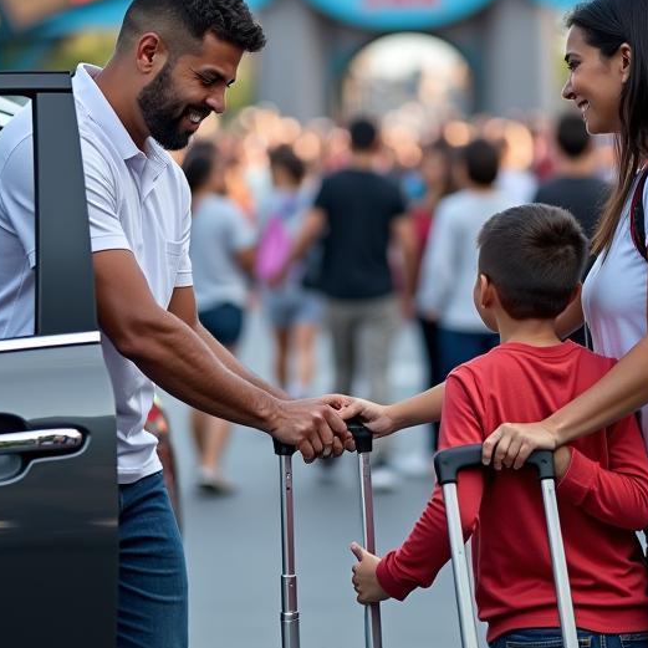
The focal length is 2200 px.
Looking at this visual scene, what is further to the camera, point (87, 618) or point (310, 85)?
point (310, 85)

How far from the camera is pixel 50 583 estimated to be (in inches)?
130

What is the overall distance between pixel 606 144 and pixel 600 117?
1122 centimetres

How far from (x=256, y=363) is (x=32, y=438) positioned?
15678 millimetres

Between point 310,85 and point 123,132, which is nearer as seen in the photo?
point 123,132

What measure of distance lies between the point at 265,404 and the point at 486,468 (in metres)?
0.43

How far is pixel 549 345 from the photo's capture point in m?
3.85

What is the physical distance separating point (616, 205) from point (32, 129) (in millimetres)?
1047

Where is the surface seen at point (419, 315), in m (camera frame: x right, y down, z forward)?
(0.53, -0.05, 12.24)

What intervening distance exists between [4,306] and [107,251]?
0.65 feet

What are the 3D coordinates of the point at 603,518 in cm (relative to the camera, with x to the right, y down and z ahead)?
(47, 33, 372)

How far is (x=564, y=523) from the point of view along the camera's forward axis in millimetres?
3765

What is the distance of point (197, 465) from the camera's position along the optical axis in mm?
12455

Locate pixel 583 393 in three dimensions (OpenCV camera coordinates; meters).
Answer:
(0.44, 0.12, 3.68)

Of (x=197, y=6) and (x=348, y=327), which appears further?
(x=348, y=327)

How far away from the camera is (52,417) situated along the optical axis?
3.40 meters

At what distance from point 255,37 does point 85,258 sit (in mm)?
619

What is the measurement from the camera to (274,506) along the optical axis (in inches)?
436

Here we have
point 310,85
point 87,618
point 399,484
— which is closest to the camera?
point 87,618

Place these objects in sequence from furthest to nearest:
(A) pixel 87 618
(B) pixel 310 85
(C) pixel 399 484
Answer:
(B) pixel 310 85 → (C) pixel 399 484 → (A) pixel 87 618

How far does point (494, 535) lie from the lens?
12.2ft

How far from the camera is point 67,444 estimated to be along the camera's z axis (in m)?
3.38

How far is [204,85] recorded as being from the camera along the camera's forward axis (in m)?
3.81
